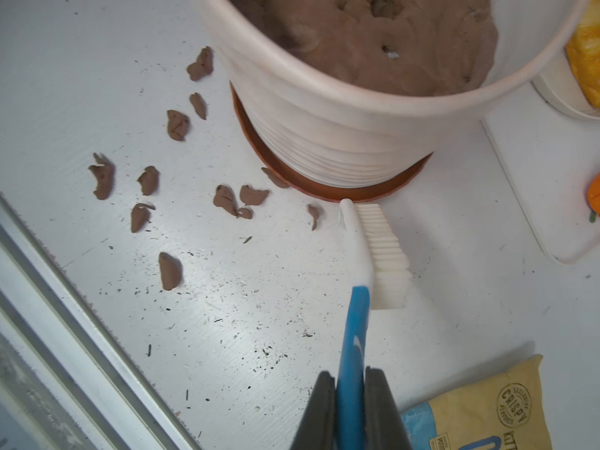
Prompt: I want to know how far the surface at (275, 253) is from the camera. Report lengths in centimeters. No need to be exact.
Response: 26 centimeters

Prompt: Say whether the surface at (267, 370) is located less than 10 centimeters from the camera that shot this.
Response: nope

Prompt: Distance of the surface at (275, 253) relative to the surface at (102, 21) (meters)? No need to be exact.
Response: 0.26 meters

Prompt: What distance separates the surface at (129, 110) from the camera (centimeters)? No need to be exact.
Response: 26 centimeters

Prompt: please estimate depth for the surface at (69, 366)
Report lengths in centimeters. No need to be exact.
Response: 25 centimeters

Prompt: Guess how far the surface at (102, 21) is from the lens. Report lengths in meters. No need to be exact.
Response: 0.26 meters

